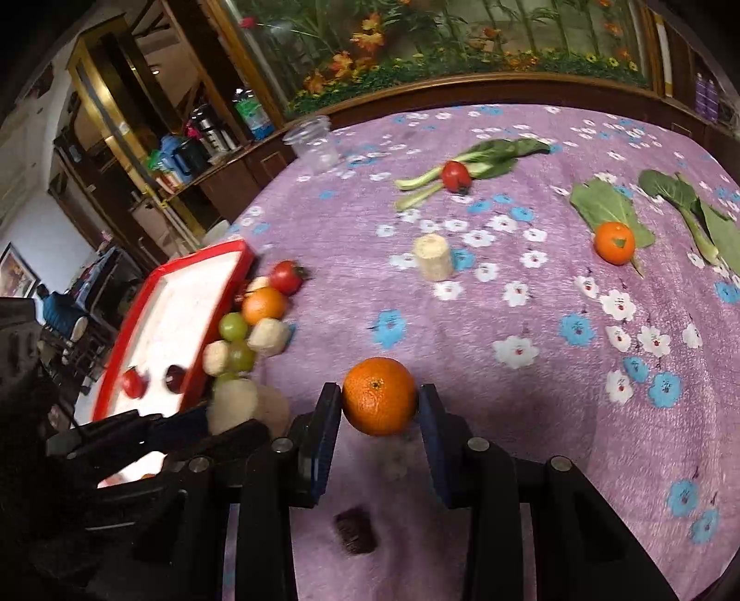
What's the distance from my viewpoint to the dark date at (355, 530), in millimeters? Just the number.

112

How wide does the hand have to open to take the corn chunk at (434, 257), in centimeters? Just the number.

2.5

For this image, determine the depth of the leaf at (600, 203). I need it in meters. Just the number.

0.178

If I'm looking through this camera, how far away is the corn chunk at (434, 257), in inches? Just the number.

7.3

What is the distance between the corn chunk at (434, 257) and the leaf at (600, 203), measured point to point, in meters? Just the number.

0.169

